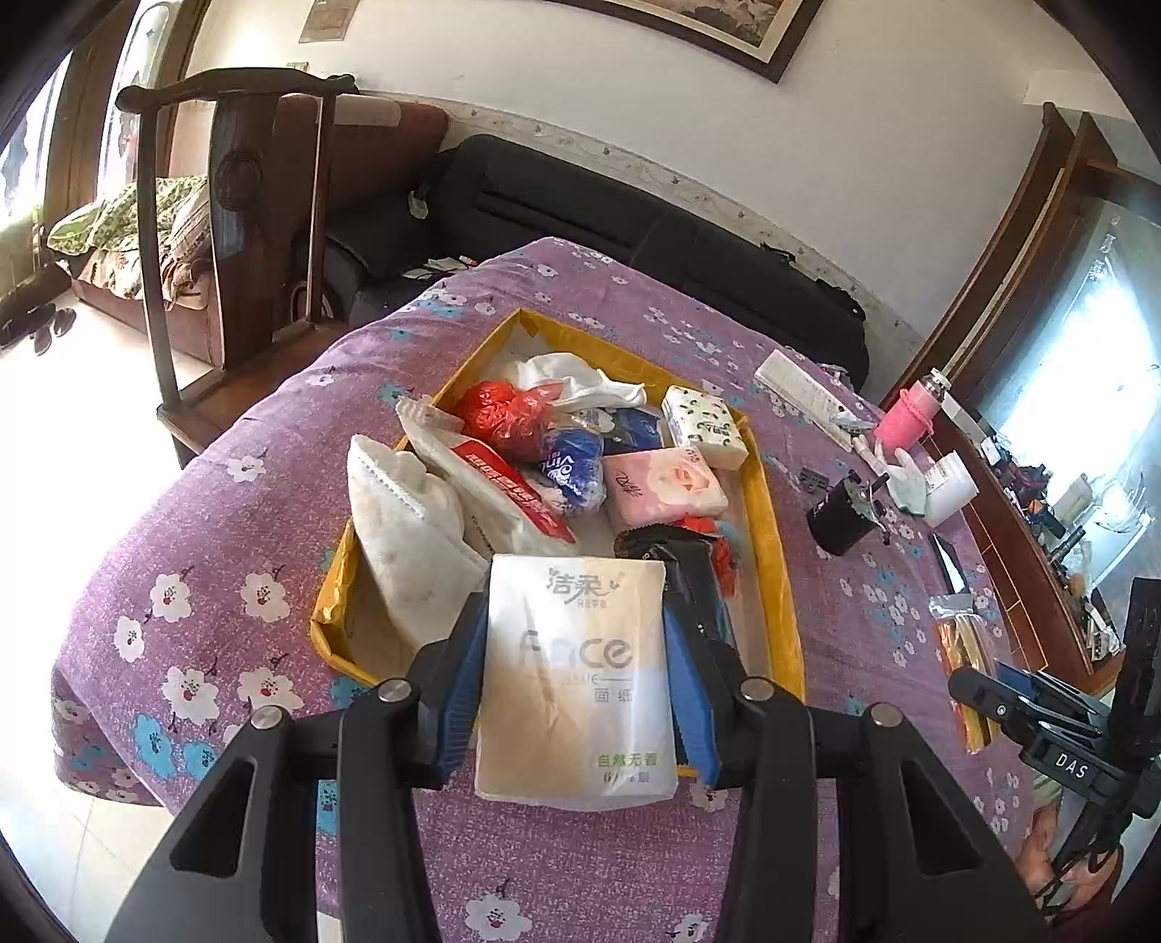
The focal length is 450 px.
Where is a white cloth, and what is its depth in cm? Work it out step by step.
Position in the image: (586, 387)
Edges: (522, 362), (623, 407)
Size in pixels = sqrt((623 - 522)^2 + (407 - 362)^2) = 111 px
Actual size ≈ 8.2 cm
Depth = focal length * actual size / size in pixels = 450 * 8.2 / 111 = 33.2 cm
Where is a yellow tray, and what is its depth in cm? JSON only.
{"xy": [622, 365], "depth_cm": 38.1}
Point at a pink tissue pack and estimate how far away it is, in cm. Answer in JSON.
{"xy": [662, 486], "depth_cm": 28.0}
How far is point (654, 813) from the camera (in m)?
0.16
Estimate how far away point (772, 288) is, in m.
1.45
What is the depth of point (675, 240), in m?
1.40
